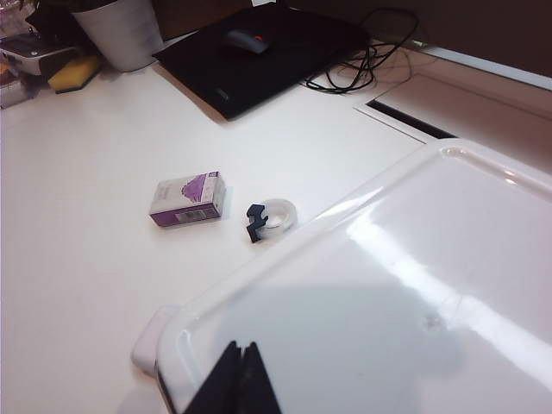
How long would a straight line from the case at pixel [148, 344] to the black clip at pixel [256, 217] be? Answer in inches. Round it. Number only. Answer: 6
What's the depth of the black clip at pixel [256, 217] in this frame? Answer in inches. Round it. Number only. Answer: 16
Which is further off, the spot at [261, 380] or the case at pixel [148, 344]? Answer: case at pixel [148, 344]
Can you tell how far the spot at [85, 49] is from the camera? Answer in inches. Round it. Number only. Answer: 35
